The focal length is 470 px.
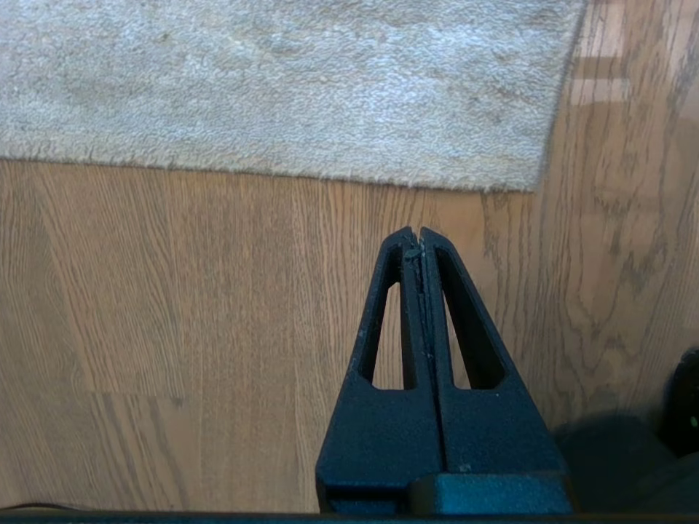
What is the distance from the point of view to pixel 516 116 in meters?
0.398

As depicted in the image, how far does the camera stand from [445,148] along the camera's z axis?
1.340ft

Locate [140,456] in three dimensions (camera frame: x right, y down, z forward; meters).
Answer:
(-0.280, 0.263, 0.637)

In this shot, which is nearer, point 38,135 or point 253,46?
point 253,46

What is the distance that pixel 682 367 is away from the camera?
19.09 inches

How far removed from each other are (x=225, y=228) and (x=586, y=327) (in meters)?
0.399

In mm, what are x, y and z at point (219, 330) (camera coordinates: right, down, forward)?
(-147, 79, 538)

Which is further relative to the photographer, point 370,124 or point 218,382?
point 218,382

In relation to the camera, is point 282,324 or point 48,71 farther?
point 282,324

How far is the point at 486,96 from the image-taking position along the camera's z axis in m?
0.393

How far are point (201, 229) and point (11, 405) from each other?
14.99 inches

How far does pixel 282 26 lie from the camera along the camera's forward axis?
0.396 meters

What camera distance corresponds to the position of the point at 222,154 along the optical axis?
1.454 ft

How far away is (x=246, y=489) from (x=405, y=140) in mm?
512

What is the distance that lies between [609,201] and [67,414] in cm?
69.0

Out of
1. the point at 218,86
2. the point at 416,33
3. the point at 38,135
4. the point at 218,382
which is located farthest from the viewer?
the point at 218,382

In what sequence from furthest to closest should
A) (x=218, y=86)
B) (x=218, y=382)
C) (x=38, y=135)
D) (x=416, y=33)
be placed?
(x=218, y=382) > (x=38, y=135) > (x=218, y=86) > (x=416, y=33)

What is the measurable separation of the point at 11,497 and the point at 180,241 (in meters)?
0.510

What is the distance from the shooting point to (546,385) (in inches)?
20.82

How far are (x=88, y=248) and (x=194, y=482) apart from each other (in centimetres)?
34.8

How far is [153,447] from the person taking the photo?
62.8 cm

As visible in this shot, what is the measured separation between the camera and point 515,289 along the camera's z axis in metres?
0.485

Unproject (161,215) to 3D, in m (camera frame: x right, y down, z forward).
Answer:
(-0.191, -0.046, 0.486)
